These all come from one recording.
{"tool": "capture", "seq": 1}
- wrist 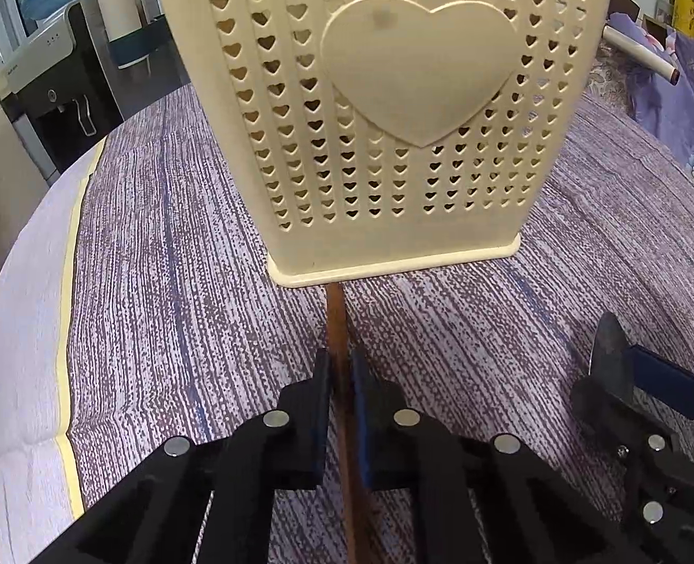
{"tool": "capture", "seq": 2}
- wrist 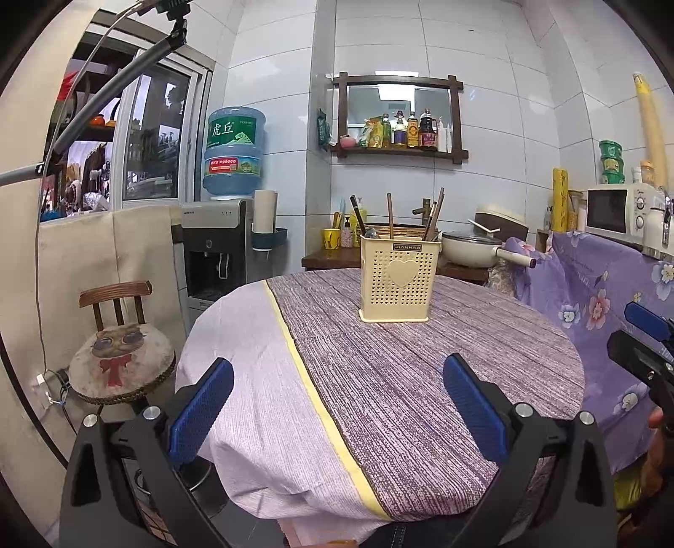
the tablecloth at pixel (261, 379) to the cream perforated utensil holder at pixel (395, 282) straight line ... 28.1 cm
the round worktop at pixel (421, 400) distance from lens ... 26.3 cm
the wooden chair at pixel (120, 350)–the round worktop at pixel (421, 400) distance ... 66.8 cm
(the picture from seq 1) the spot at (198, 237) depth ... 17.8 cm
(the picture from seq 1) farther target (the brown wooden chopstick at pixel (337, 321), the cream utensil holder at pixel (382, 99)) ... The brown wooden chopstick
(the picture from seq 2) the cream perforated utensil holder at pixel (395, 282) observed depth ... 45.5 cm
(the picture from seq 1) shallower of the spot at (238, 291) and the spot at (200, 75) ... The spot at (200, 75)
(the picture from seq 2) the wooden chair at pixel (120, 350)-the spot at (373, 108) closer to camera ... The wooden chair at pixel (120, 350)
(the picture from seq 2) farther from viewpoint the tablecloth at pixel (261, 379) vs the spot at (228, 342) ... The spot at (228, 342)
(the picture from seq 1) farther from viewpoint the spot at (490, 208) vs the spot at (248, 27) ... The spot at (490, 208)
